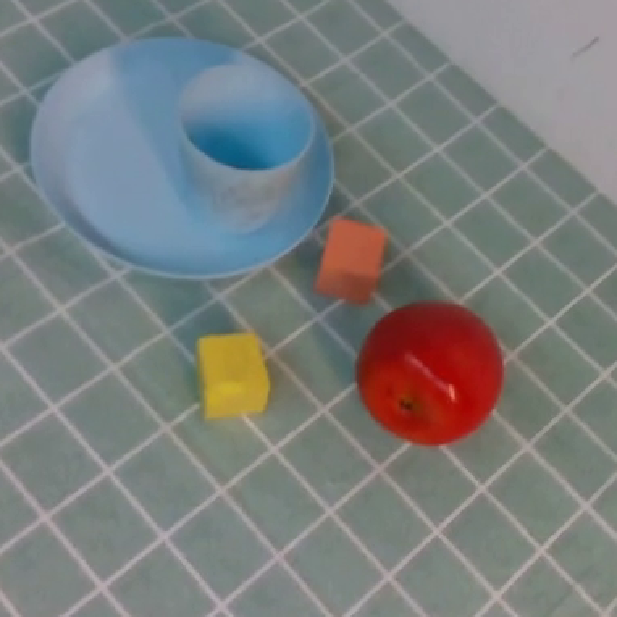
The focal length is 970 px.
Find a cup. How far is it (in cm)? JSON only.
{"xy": [246, 121], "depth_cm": 62.7}
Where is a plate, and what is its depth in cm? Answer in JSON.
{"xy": [107, 170], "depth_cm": 62.8}
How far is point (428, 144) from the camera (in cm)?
69.2
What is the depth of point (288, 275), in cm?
62.0
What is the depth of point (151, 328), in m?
0.585
